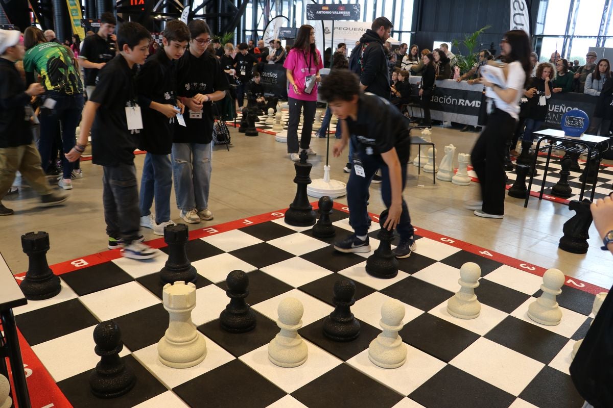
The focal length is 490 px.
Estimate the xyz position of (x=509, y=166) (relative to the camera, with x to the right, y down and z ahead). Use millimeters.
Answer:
(2344, -440, 5723)

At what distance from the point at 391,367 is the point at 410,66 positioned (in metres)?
9.35

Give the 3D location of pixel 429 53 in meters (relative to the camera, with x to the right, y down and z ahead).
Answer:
(2.17, -2.65, 8.70)

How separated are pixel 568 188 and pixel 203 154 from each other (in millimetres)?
3426

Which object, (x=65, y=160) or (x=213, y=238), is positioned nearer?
(x=213, y=238)

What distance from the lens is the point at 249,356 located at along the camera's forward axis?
2.04m

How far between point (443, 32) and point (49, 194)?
55.1ft

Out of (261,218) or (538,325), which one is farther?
(261,218)

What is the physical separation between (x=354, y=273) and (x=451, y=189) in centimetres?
231

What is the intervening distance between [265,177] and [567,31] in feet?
44.1

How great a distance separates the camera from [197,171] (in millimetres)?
3473

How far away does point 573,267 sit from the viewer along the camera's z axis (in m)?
3.11

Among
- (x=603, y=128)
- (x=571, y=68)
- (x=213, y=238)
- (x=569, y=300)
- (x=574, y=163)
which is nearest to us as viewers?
(x=569, y=300)

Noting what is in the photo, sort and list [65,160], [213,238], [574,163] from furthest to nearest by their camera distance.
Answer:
[574,163] → [65,160] → [213,238]

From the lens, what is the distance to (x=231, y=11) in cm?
1845

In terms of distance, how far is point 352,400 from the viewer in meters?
1.79

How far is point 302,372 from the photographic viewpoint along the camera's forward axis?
195cm

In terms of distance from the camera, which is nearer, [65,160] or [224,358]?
[224,358]

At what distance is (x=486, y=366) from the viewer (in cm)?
203

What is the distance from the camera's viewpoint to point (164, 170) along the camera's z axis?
10.4 feet

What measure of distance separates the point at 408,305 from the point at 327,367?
2.28 feet

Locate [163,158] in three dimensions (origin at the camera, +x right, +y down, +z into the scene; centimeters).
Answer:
(-91, -29, 314)

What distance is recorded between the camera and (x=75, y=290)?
2.51 meters
